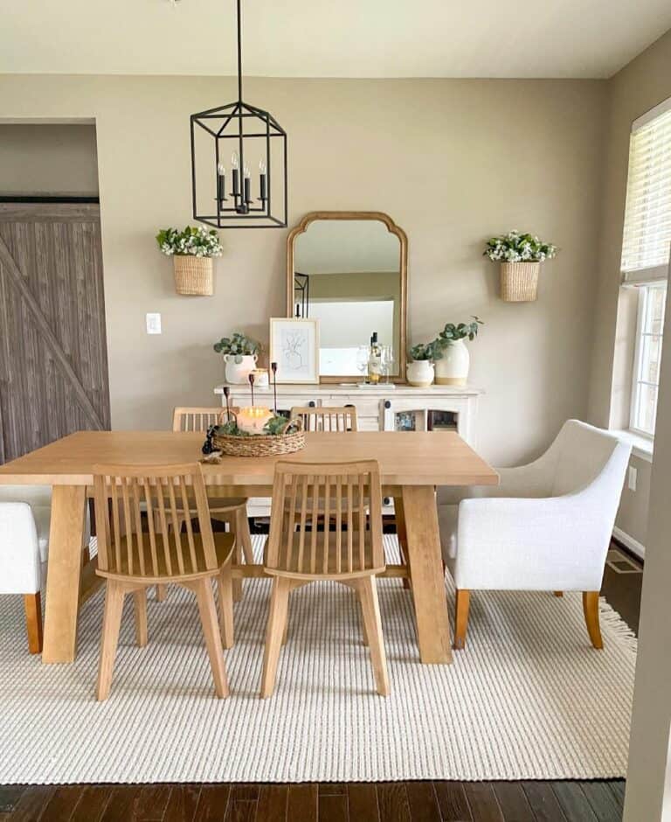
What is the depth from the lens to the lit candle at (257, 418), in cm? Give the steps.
Edge pixels: (235, 415), (274, 415)
True span across the view ≈ 15.4 cm
Span in pixels = 274 − 235 = 39 px
Focal length ≈ 630 px
Distance = focal length × true span ÷ span in pixels = 630 × 15.4 ÷ 39 = 248.8 cm
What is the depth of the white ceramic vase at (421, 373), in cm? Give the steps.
Edge pixels: (406, 373), (434, 373)
True span across the view ≈ 18.0 cm
Span in pixels = 434 − 406 = 28 px
Distance = focal length × true span ÷ span in pixels = 630 × 18.0 ÷ 28 = 405.0 cm
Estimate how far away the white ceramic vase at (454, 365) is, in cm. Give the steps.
Edge pixels: (453, 340), (453, 386)
True span across the view ≈ 29.8 cm
Span in pixels = 386 − 340 = 46 px
Distance = focal length × true span ÷ span in pixels = 630 × 29.8 ÷ 46 = 408.1 cm
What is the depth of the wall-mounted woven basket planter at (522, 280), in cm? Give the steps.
Edge pixels: (520, 262), (520, 303)
True span across the view ≈ 25.9 cm
Span in pixels = 303 − 262 = 41 px
Distance = focal length × true span ÷ span in pixels = 630 × 25.9 ÷ 41 = 398.0 cm
